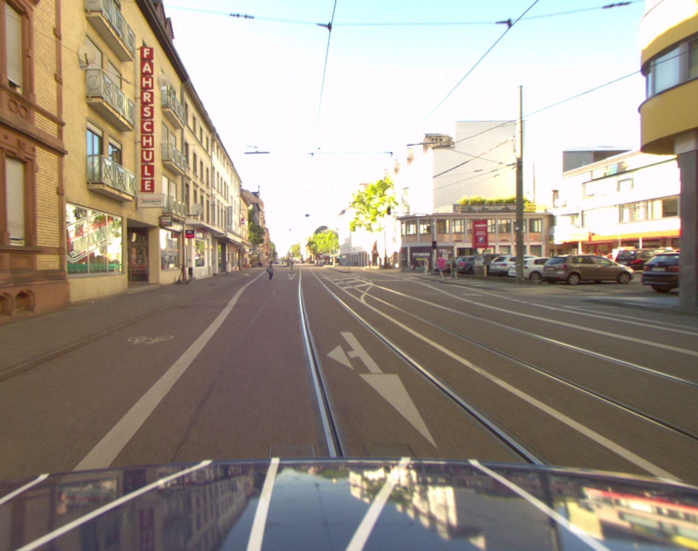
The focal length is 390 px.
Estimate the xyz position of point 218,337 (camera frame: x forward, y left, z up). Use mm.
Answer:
(8215, 2960, -1378)

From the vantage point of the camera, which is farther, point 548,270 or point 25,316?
point 548,270

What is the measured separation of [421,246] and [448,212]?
8.91 meters

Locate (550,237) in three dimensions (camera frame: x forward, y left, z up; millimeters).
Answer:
(48719, -21838, 4297)

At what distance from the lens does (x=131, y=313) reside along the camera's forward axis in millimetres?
10705

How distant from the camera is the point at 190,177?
2503 centimetres

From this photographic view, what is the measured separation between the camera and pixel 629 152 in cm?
4167

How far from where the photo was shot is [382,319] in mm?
11028

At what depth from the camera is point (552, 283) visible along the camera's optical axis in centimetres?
2396

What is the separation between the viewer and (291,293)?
61.6 ft

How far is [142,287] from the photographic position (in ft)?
56.6

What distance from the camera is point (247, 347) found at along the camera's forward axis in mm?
7307

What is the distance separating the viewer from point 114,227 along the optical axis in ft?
46.0

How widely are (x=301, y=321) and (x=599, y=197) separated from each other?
4406cm

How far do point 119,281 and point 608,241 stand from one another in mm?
46429

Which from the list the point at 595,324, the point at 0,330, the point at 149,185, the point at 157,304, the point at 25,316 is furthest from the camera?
the point at 149,185

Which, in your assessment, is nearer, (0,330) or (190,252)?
(0,330)

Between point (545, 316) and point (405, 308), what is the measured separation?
391 cm

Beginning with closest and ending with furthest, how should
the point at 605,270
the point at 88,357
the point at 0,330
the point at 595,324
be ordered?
the point at 88,357
the point at 0,330
the point at 595,324
the point at 605,270

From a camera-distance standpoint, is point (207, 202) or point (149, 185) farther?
point (207, 202)

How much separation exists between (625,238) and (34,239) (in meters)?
44.4

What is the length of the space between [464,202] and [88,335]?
45.2 m

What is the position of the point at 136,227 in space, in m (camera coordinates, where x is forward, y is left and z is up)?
(17.89, 10.88, 2.42)
